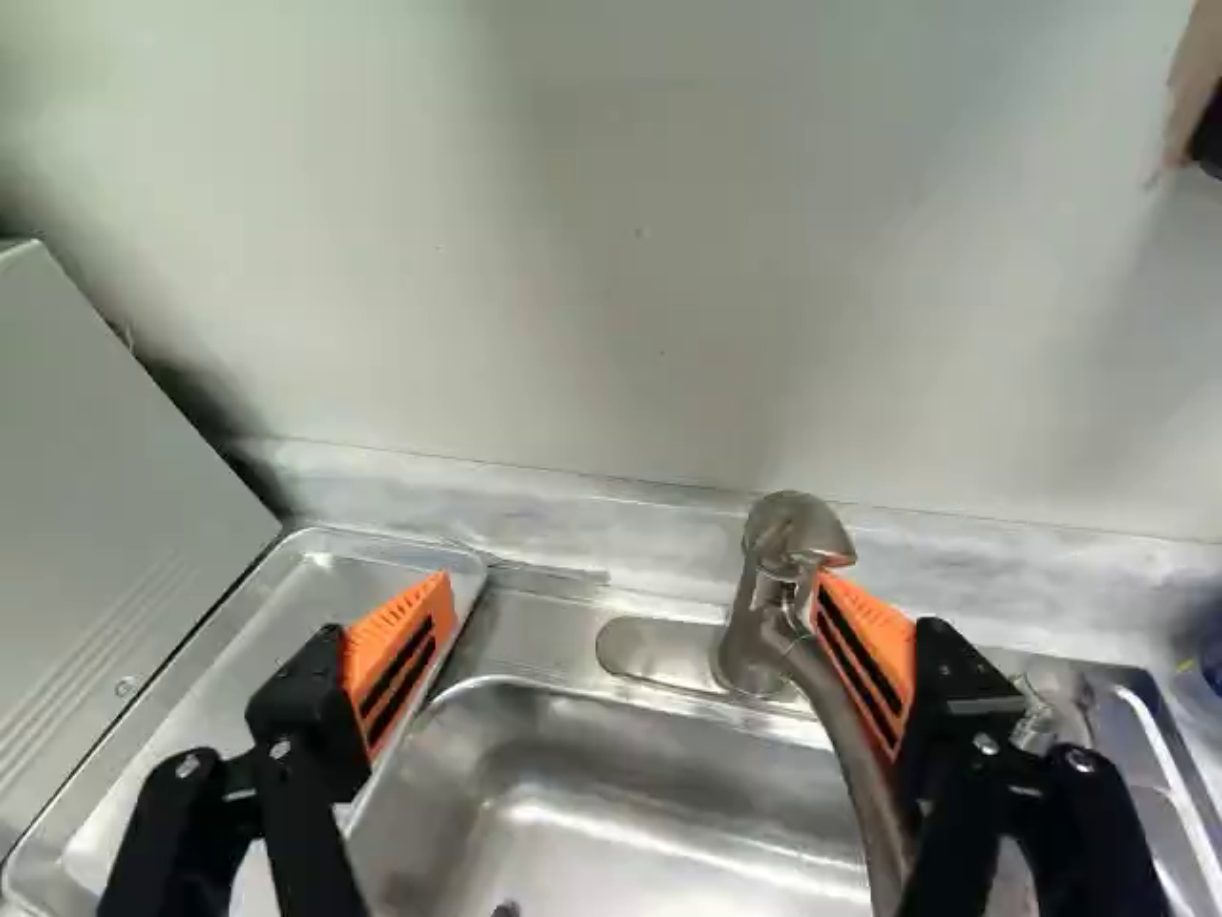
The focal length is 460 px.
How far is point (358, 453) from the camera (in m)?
0.46
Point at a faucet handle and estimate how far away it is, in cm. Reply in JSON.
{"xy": [795, 535], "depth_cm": 23.5}
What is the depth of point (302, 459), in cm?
46.4
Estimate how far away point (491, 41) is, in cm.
21.6
